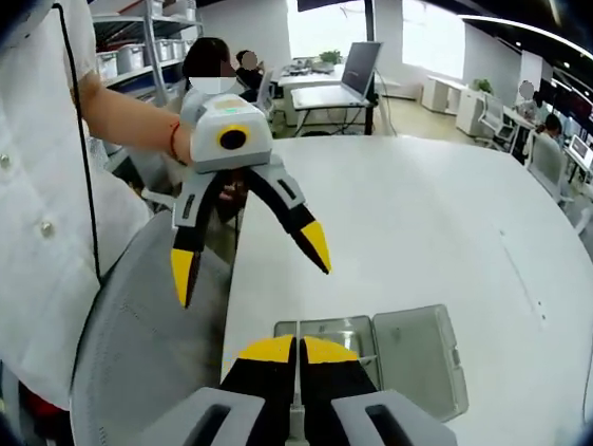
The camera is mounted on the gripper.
What's farther from the viewpoint: pixel column 447, row 130 or pixel column 211, row 181?
pixel column 447, row 130
What's farther from the viewpoint: pixel column 116, row 212 or pixel column 149, row 90?
pixel column 149, row 90
What's farther from the viewpoint: pixel column 422, row 136 or pixel column 155, row 70?
pixel column 422, row 136
Let me know the depth of pixel column 297, row 222. In m, please. Round it.
0.2m
